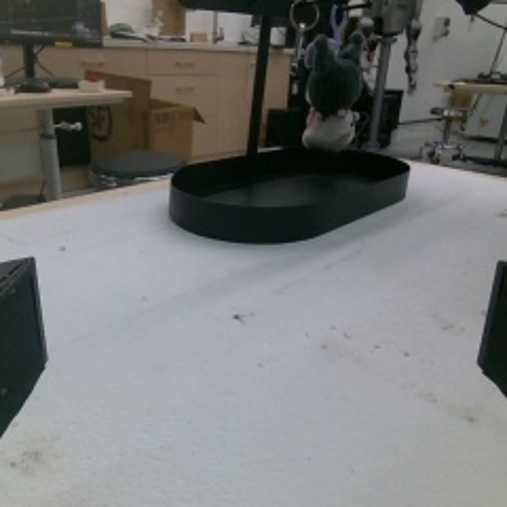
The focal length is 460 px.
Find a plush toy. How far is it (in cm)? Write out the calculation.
Position in the image: (334, 79)
Edges: (332, 151), (335, 43)
Span in the image = √((335 - 332)² + (151 - 43)²) = 108 px
Physical span ≈ 11.3 cm
Distance from the camera = focal length · physical span / span in the image = 460 · 11.3 / 108 = 48.1 cm
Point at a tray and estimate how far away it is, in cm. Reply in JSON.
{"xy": [286, 191], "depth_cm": 49.5}
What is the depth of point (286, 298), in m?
0.279
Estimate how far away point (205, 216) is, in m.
0.361
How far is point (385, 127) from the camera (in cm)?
378.6
